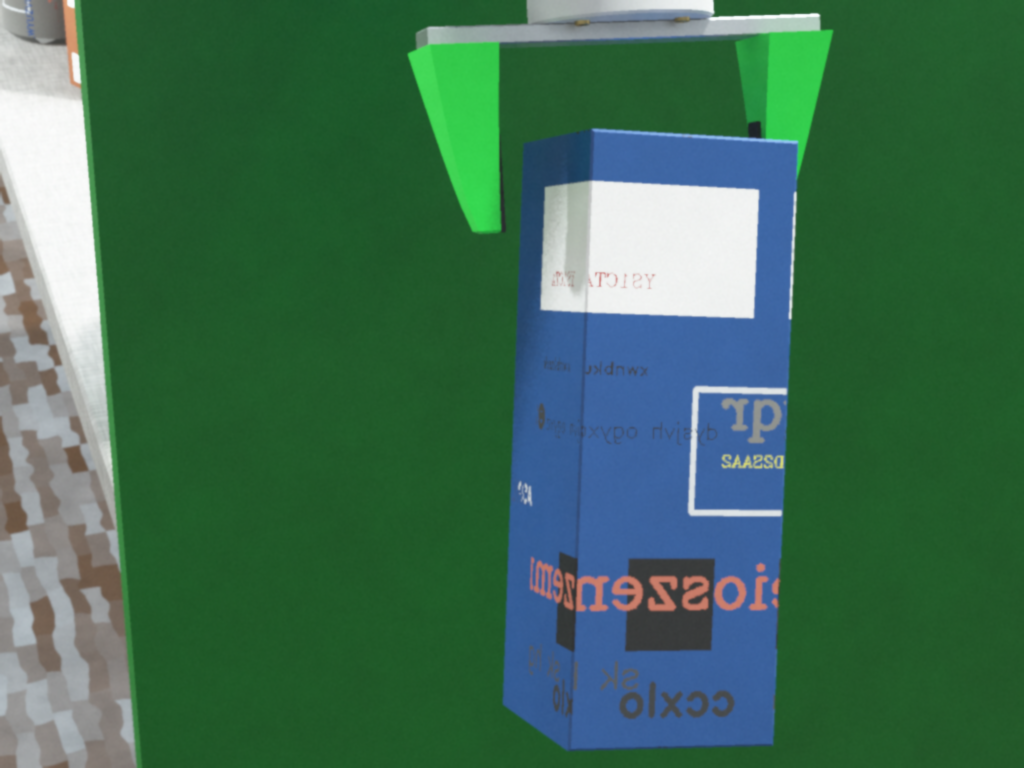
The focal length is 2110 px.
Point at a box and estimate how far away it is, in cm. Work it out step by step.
Position in the image: (649, 438)
Edges: (638, 748), (661, 133)
Size in pixels = √((661 − 638)² + (748 − 133)²) = 615 px
Physical size ≈ 19.2 cm
Distance from the camera = focal length × physical size / size in pixels = 2110 × 19.2 / 615 = 65.9 cm
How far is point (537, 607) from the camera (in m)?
0.693
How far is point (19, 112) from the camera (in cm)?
144.2
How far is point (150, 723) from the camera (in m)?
0.959
